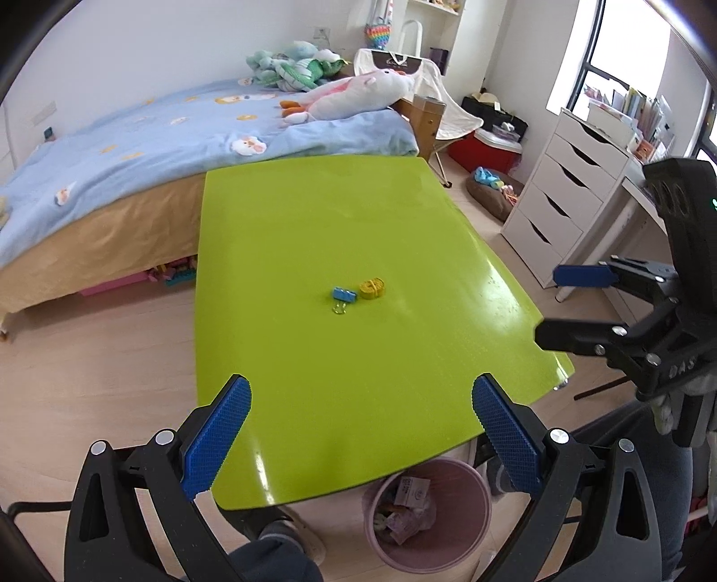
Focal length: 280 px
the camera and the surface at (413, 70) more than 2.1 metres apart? no
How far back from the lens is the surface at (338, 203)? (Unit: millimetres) 437 millimetres
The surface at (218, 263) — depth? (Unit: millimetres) 329 millimetres
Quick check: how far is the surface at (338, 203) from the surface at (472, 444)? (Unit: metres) 0.623 metres
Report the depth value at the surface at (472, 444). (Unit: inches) 22.9 inches
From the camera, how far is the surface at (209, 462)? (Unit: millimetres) 68 millimetres
